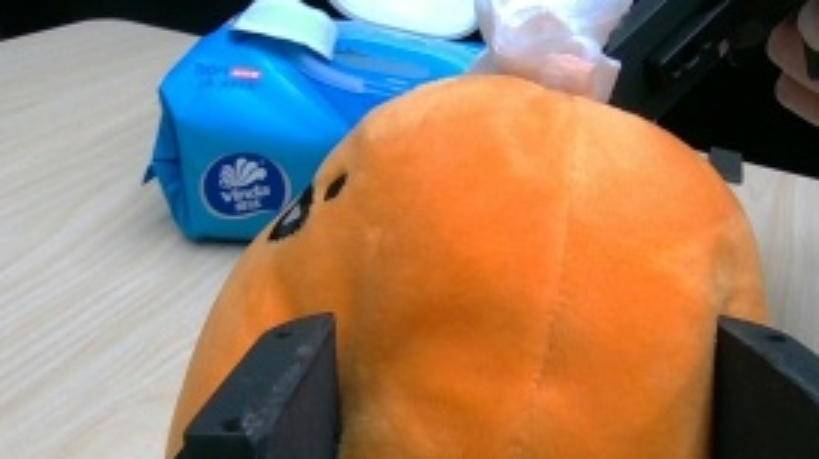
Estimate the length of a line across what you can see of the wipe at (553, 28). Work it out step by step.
Real size ~ 2.7 cm
Opposite edges: (479, 11), (604, 40)
Size in pixels = sqrt((604 - 479)**2 + (40 - 11)**2) = 128 px
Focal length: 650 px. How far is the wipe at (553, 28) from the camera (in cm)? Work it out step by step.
Depth = focal length * real size / size in pixels = 650 * 2.7 / 128 = 13.7 cm
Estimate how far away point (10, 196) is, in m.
0.305
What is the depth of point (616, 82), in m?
0.142
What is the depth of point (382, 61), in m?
0.296
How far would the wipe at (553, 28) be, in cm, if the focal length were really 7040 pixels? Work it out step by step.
Depth = focal length * real size / size in pixels = 7040 * 2.7 / 128 = 148.5 cm
